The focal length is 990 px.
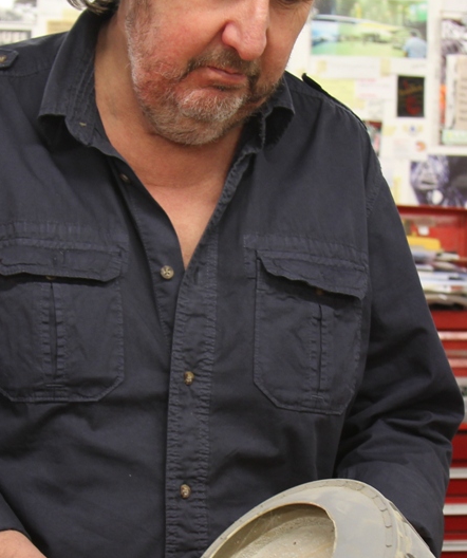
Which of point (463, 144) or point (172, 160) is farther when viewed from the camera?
point (463, 144)

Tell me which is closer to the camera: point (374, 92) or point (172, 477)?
point (172, 477)

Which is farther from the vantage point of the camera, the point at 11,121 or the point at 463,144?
the point at 463,144

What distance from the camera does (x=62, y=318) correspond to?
1073 mm

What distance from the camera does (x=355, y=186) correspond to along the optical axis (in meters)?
1.24

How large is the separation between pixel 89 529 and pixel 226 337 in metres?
0.26

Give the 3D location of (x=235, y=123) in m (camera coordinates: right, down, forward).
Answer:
(0.00, -0.18, 1.15)

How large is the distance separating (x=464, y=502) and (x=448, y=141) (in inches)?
39.0

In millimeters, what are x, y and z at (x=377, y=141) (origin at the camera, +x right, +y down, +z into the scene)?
(381, -366, 2684)

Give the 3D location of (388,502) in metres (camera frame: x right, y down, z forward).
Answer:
(0.13, 0.19, 0.85)

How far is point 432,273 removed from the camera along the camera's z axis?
2397 mm

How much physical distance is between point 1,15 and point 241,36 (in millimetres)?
1609

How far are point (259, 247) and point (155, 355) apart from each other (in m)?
0.18

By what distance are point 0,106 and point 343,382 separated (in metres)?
0.51

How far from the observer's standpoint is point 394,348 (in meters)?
1.24

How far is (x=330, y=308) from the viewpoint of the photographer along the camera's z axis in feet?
3.88

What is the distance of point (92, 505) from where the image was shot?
106 cm

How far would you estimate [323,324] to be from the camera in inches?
46.3

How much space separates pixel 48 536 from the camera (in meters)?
1.05

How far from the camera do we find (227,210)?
1.17m

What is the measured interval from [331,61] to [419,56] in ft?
0.79
